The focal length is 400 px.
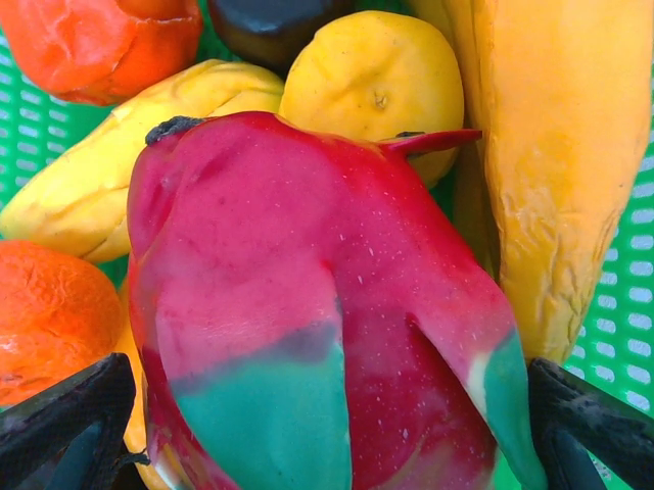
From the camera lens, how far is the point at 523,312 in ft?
0.324

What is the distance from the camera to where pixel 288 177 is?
2.85 inches

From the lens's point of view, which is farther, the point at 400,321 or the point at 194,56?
the point at 194,56

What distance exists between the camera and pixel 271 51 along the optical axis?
14.3cm

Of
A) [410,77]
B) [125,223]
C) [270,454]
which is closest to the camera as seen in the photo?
[270,454]

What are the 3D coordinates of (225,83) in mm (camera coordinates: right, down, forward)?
(-37, -59, 147)

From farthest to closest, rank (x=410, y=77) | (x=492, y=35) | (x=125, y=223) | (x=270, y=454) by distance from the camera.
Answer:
(x=125, y=223)
(x=410, y=77)
(x=492, y=35)
(x=270, y=454)

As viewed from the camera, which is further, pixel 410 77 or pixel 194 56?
pixel 194 56

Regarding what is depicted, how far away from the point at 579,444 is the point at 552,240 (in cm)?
4.3

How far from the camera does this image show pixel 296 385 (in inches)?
2.59

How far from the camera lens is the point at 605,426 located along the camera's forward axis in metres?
0.068

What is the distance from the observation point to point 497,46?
92 millimetres

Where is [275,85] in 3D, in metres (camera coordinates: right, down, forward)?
(-0.018, -0.058, 0.149)

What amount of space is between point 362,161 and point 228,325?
0.128 feet

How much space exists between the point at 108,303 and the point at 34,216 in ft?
0.131

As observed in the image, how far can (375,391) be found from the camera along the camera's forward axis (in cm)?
7.1

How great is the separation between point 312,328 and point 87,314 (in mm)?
98

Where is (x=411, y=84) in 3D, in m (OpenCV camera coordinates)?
(0.025, -0.046, 0.117)

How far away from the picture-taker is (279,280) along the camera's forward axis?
0.070m

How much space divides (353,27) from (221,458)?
115 mm

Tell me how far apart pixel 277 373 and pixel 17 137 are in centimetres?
20.3

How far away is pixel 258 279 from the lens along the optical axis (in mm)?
71
